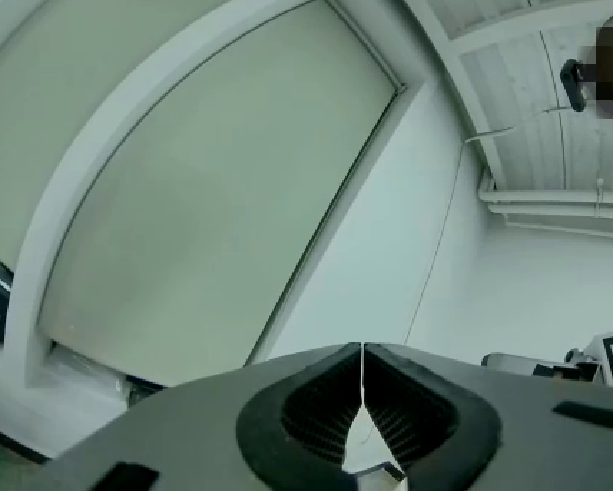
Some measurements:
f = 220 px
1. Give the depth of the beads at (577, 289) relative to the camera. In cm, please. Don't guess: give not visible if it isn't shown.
not visible
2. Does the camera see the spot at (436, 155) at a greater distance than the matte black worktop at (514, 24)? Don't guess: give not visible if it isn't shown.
not visible
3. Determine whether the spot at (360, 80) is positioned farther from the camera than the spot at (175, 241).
yes
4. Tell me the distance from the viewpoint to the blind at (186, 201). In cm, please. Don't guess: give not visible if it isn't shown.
73.0
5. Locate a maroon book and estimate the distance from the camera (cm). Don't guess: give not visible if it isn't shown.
not visible
